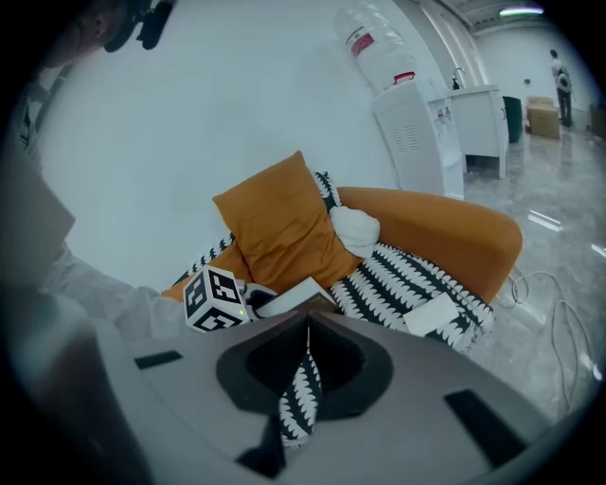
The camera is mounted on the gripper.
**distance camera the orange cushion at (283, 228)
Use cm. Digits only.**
44.9

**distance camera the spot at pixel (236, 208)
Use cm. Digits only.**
46.1

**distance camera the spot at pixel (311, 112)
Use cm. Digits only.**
51.2

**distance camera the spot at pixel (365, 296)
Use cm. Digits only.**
34.1

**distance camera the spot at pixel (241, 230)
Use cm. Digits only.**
46.3

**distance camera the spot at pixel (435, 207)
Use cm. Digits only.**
23.6

